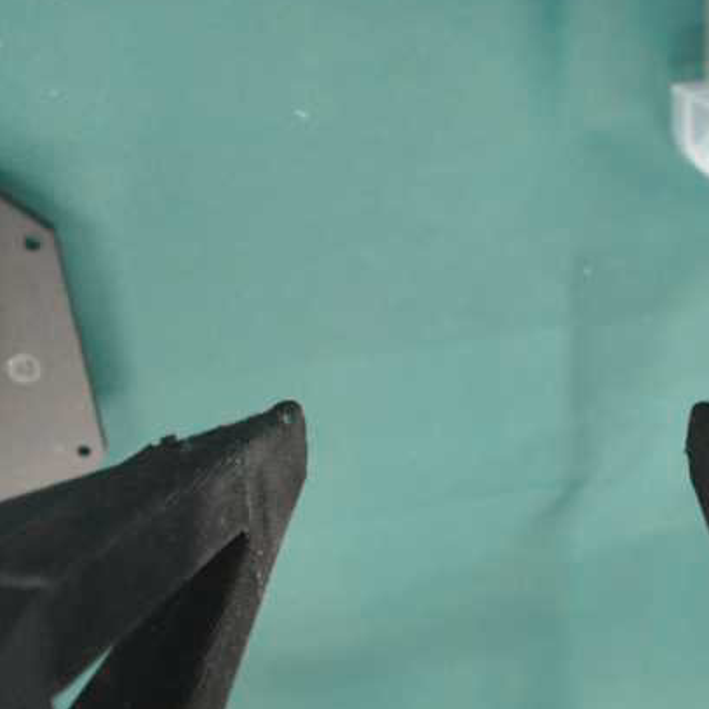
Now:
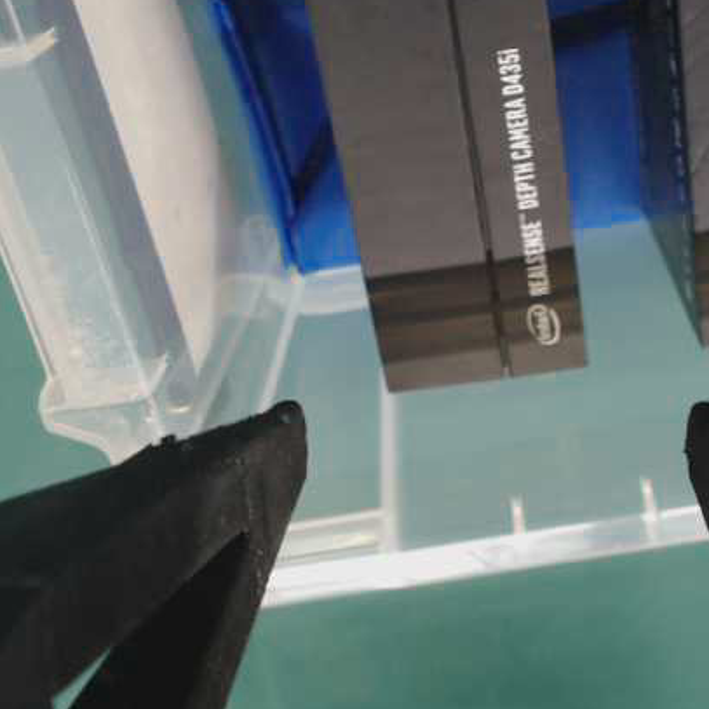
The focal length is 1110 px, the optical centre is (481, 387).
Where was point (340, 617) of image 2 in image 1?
[652, 506]
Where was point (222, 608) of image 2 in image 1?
on the gripper
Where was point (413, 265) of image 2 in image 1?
out of view
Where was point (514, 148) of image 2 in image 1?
out of view
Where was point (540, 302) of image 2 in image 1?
out of view
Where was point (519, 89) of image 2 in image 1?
out of view
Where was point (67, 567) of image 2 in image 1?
on the gripper
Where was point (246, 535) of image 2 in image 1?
on the gripper
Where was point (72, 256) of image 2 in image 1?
out of view
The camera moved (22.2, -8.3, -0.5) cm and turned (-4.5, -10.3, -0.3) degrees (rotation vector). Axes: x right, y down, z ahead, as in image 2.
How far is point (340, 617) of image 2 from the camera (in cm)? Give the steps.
In image 1: (652, 506)
Lens distortion: small
With the camera's turn undone = (652, 506) rotated by (4.5, 10.3, 0.3) degrees = (863, 423)
Shift in x = 863 - 340 = 523 px
Pixels from centre = 863 - 481 = 382 px
Depth = (focal length · move right - pixels from centre · move ahead) / shift = (1110 · 22.2 - 382 · (-0.5)) / 523 = (24642 - (-191)) / 523 = 24833 / 523 = 47.5 cm
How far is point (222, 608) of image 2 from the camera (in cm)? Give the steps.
In image 1: it moves with the camera, so can't triangulate
Estimated depth ≈ 13.7 cm
